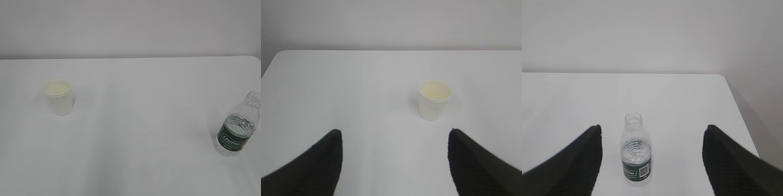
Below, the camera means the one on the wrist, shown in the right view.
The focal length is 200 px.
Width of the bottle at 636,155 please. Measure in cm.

6

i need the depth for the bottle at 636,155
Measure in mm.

362

